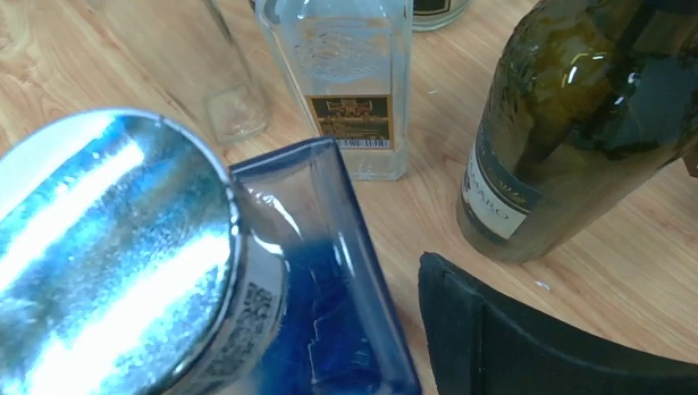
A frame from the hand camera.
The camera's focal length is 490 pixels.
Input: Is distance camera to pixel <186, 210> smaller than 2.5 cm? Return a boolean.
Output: False
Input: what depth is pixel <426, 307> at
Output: Its depth is about 14.4 cm.
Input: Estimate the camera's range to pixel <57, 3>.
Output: Maybe 47.1 cm.
